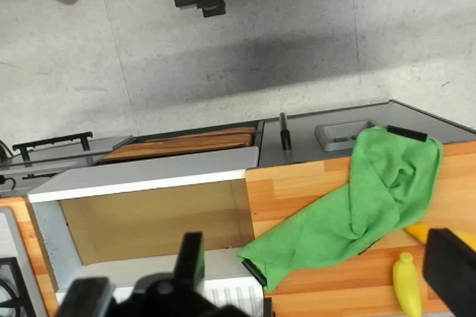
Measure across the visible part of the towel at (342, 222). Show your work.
Actual size ≈ 24.0 cm
Edges: (295, 269), (430, 137)
Size in pixels = √((430 − 295)² + (269 − 137)²) = 189 px
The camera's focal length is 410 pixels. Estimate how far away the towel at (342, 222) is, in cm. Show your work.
Distance = focal length × actual size / size in pixels = 410 × 24.0 / 189 = 52.1 cm
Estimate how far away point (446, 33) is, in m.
0.970
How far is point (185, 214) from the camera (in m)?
0.670
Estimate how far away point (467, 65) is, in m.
0.988
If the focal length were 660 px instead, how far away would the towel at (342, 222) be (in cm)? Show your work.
Distance = focal length × actual size / size in pixels = 660 × 24.0 / 189 = 83.8 cm
